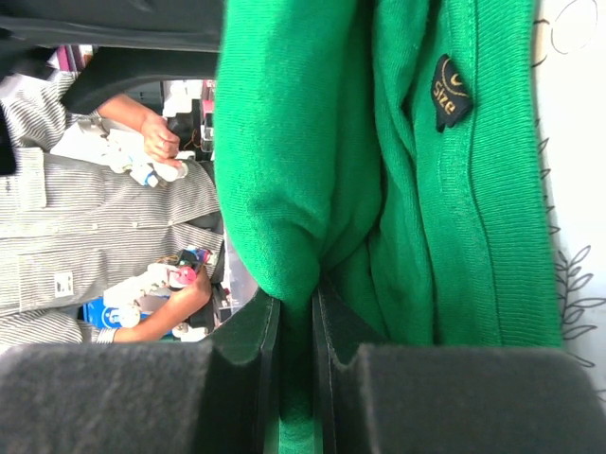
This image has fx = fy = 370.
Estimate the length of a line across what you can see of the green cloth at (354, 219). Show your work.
Actual size ≈ 7.8 cm
Edges: (228, 229), (542, 205)
Size in pixels = √((542 − 228)² + (229 − 205)²) = 315 px
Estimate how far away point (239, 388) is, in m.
0.047
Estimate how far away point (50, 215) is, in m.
0.929
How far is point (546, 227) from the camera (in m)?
0.075
